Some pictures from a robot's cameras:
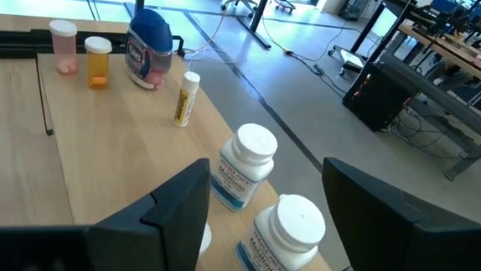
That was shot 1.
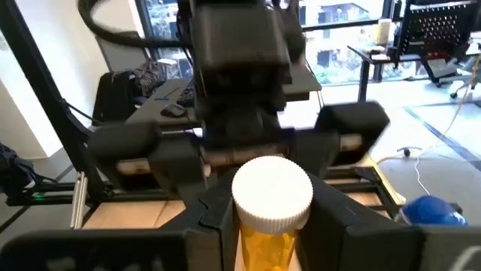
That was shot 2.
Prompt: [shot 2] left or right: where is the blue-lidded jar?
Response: right

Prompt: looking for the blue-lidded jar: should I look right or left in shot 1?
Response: left

